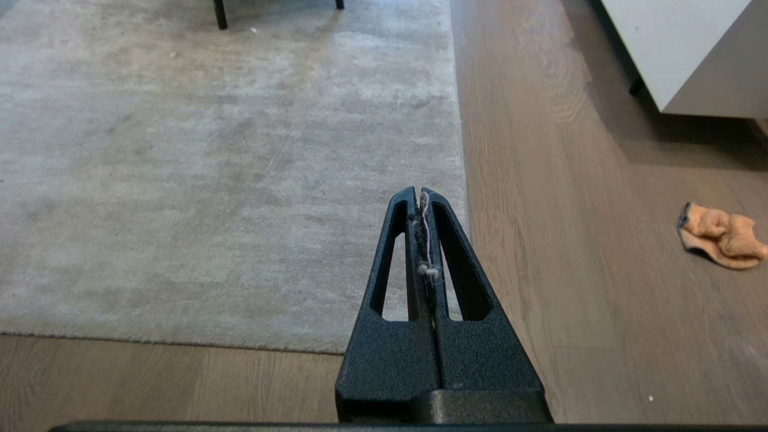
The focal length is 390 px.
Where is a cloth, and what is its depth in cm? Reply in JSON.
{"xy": [722, 235], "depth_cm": 84.3}
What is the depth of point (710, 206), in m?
0.92
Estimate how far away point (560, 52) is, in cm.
126.1
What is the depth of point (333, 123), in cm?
102.0
